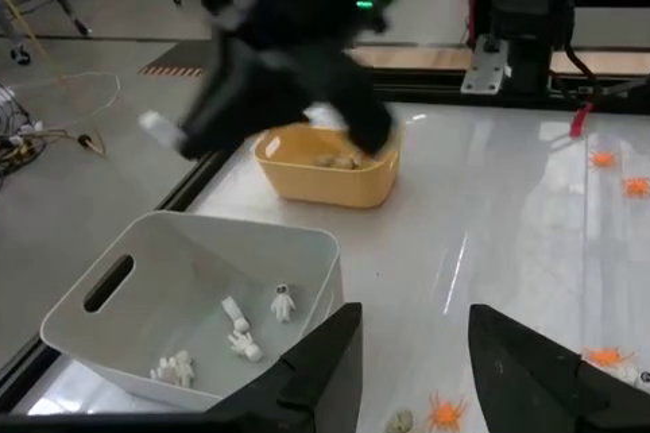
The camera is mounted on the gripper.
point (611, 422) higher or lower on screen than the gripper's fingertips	lower
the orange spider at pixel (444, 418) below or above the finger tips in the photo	below
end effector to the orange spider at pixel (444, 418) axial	153 millimetres
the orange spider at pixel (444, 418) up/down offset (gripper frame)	down by 165 millimetres
